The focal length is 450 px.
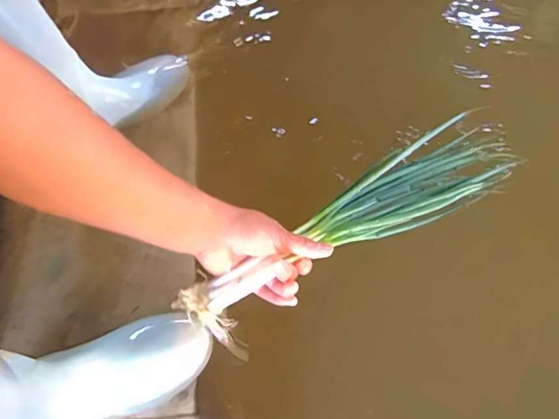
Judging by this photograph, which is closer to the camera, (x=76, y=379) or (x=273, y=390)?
(x=76, y=379)

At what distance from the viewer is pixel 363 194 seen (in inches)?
21.07

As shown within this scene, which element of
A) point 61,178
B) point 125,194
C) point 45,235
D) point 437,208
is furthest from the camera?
point 45,235

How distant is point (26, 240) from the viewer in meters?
0.578

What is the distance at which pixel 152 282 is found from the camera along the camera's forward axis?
0.553m

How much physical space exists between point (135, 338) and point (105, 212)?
0.188 meters

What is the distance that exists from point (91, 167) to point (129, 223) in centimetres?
6.8

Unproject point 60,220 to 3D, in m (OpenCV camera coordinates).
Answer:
(-0.284, 0.015, 0.582)

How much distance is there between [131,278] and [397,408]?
416 mm

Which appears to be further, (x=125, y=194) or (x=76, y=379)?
(x=76, y=379)

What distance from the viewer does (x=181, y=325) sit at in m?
0.505

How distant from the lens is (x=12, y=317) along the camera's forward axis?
54.7 cm

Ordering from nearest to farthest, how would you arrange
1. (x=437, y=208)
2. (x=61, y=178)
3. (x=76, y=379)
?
(x=61, y=178)
(x=76, y=379)
(x=437, y=208)

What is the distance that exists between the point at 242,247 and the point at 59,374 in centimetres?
20.2

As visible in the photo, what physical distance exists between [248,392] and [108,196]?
0.389 meters

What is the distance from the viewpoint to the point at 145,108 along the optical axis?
0.638 meters

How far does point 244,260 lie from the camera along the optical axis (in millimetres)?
461

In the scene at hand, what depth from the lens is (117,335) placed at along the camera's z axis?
486 mm

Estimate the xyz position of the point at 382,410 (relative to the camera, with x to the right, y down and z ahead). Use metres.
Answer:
(0.148, 0.288, 0.642)

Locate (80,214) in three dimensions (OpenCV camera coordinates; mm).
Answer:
(-154, 4, 348)

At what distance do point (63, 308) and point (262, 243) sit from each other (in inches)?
11.05

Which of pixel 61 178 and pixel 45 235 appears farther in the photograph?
pixel 45 235

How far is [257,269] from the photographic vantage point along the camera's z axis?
458 mm
